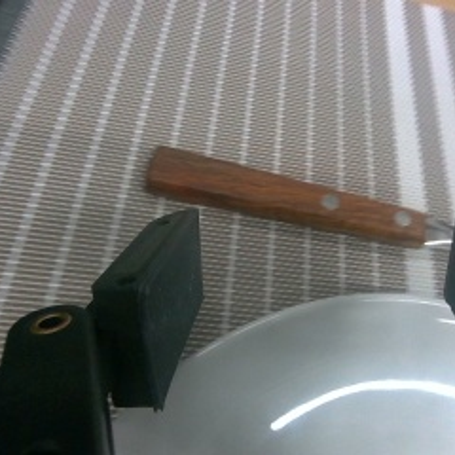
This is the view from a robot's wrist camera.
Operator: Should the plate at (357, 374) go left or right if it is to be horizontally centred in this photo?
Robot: left
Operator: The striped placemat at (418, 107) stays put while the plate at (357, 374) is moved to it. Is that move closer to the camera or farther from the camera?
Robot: farther
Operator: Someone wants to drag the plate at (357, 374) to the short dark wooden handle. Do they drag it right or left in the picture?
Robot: left
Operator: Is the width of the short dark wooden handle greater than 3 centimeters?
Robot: No
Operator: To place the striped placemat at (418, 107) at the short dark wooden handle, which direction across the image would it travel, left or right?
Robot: left
